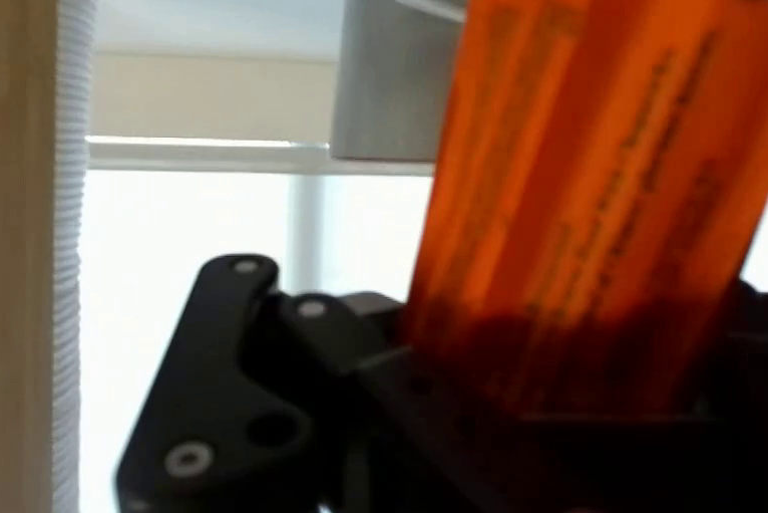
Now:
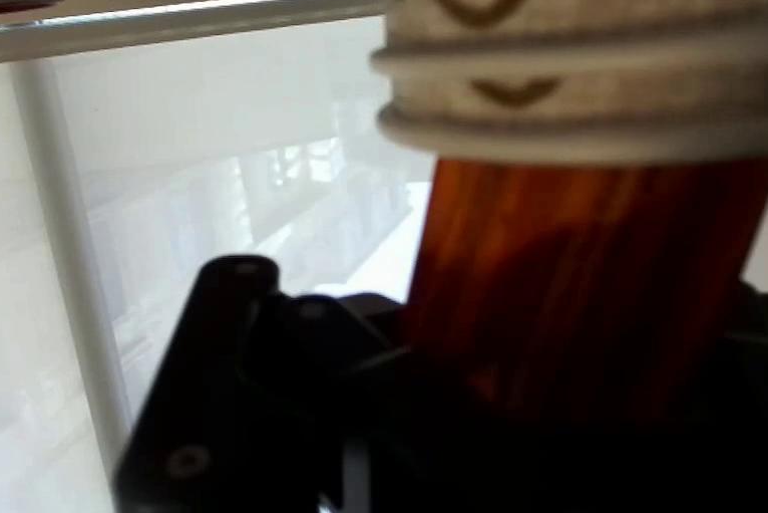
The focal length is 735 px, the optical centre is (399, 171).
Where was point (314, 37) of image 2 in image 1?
hidden
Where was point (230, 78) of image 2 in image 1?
hidden
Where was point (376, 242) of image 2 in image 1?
hidden
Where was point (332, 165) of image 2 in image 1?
hidden
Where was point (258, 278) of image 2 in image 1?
moved
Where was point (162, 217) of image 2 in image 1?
hidden
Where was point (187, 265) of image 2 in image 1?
hidden
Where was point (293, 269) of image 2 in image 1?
hidden
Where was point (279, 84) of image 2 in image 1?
hidden
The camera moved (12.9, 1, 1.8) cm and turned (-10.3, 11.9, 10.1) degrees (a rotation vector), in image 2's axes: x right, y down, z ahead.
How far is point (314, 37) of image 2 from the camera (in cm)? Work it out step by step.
Same point in image 1: hidden, so can't triangulate
Estimated depth: about 106.4 cm
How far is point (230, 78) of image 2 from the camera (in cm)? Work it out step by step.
Same point in image 1: hidden, so can't triangulate
Estimated depth: about 103.0 cm
